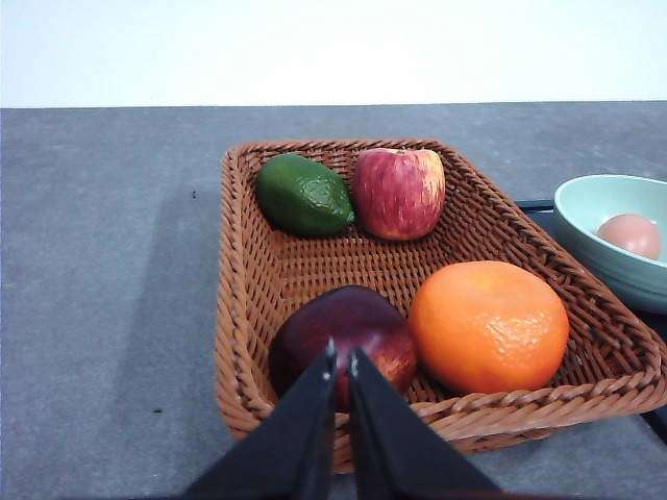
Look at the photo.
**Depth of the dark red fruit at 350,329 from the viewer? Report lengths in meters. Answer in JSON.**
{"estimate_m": 0.202}

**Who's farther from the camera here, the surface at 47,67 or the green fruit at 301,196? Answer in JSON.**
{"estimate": "surface at 47,67"}

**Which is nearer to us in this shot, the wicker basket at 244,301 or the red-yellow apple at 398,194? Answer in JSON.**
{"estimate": "wicker basket"}

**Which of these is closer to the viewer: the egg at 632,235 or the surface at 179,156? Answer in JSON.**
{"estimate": "egg at 632,235"}

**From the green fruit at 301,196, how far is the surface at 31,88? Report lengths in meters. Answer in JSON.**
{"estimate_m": 0.506}

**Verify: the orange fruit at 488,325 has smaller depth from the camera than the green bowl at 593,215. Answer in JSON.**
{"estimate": true}

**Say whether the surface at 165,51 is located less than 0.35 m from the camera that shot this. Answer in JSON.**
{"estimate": false}

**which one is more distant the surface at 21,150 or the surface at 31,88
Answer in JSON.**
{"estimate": "surface at 31,88"}

